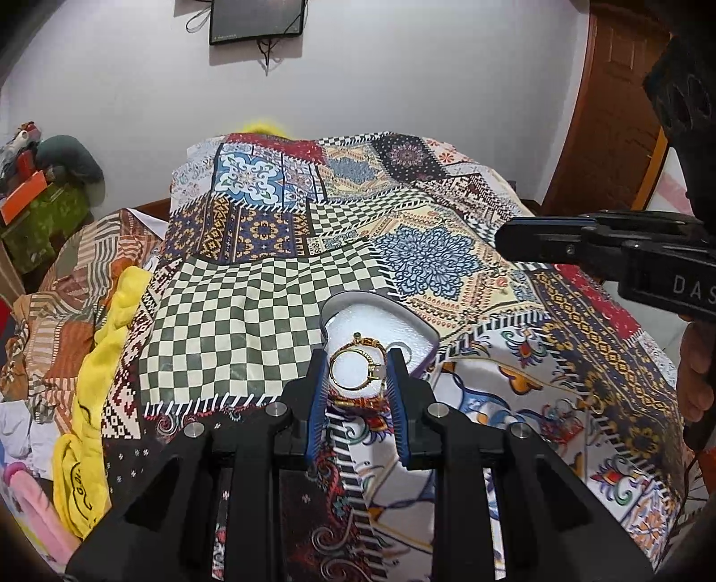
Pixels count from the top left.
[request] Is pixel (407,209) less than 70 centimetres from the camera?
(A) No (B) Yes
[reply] (B)
